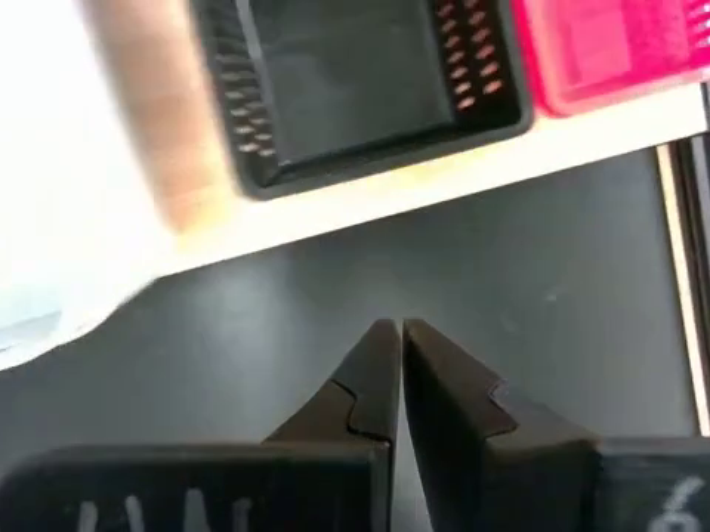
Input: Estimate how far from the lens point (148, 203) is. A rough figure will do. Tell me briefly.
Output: Looks like 229 mm.
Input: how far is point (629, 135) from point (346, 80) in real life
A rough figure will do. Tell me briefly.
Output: 143 mm
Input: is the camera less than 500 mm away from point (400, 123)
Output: Yes
